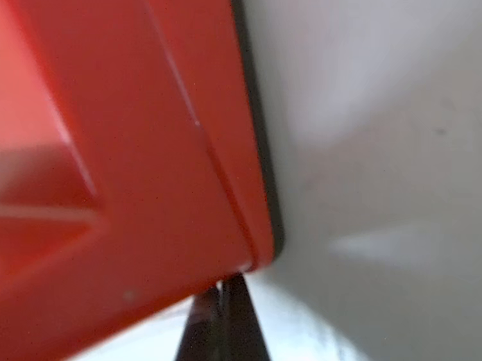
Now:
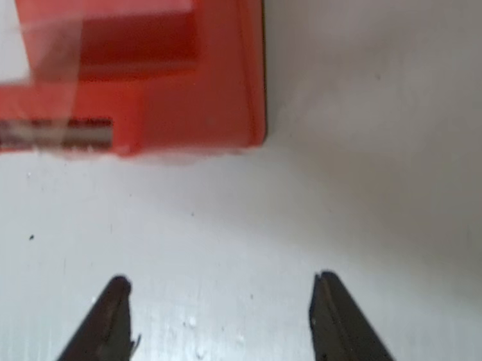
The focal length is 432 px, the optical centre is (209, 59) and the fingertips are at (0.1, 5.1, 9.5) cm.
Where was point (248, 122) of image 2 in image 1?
[239, 237]
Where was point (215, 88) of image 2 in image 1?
[137, 233]
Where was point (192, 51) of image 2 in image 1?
[88, 195]
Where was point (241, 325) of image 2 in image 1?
out of view
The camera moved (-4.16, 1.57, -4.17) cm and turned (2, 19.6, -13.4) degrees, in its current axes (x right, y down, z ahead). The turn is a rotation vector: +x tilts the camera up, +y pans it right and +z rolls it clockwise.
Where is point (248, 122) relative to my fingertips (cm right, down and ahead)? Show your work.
Same point in image 1: (239, 237)
Lens distortion: small
Without the rotation = (239, 237) rotated by (-2, -19.6, 13.4) degrees = (41, 249)
Parallax in x = 41 − 248 = -207 px
Pixels from centre = 41 − 209 = -168 px
Depth = (focal length × move right − pixels from centre × move ahead) / parallax = (432 × (-4.16) − (-168) × (-4.17)) / (-207) = (-1797.12 − 700.56) / (-207) = -2497.68 / (-207) = 12.1 cm
Right of the camera ≈ 1.1 cm
Down from the camera ≈ 1.6 cm
Offset = (right, down, depth) − fingertips = (1.1, 1.6, 12.1) − (0.1, 5.1, 9.5) = (1.0, -3.5, 2.6) cm
Between the fingers? no
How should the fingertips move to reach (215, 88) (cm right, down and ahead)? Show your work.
Same point in image 1: (137, 233)
Lens distortion: small
Without the rotation = (137, 233) rotated by (-2, -19.6, 13.4) degrees = (-82, 234)
Parallax in x = -82 − 215 = -297 px
Pixels from centre = -82 − 209 = -291 px
Depth = (focal length × move right − pixels from centre × move ahead) / parallax = (432 × (-4.16) − (-291) × (-4.17)) / (-297) = (-1797.12 − 1213.47) / (-297) = -3010.59 / (-297) = 10.1 cm
Right of the camera = (x − centre x) × depth / focal length = (215 − 209) × 10.1 / 432 = 0.1 cm
Down from the camera = (y − centre y) × depth / focal length = (88 − 59) × 10.1 / 432 = 0.7 cm
Offset = (right, down, depth) − fingertips = (0.1, 0.7, 10.1) − (0.1, 5.1, 9.5) = (0.0, -4.4, 0.6) cm
Between the fingers? no
